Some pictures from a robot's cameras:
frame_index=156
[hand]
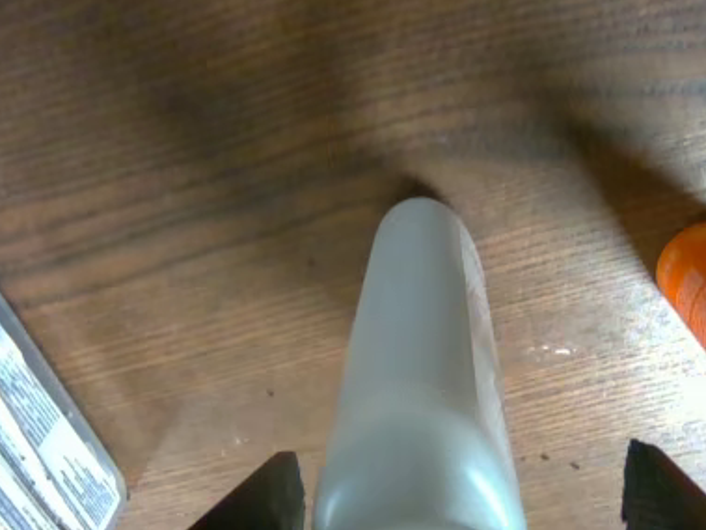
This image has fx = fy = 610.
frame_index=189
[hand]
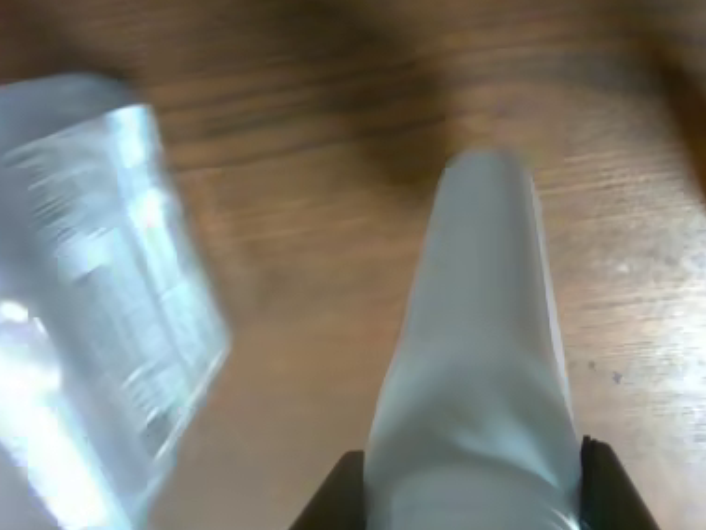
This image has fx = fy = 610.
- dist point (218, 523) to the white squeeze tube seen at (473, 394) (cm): 24.3
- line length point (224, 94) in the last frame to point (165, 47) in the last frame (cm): 2.2
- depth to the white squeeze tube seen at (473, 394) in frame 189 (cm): 8.5
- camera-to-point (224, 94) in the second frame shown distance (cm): 20.1
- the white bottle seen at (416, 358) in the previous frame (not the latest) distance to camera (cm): 9.9
